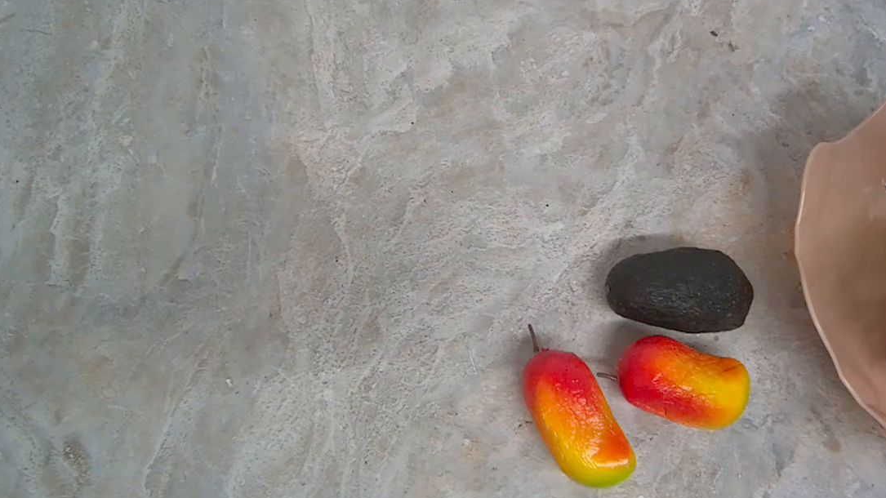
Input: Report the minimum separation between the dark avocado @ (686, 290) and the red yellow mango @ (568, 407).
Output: approx. 4.5 cm
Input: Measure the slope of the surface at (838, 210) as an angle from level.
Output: approx. 34 degrees
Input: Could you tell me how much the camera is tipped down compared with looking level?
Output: approx. 73 degrees
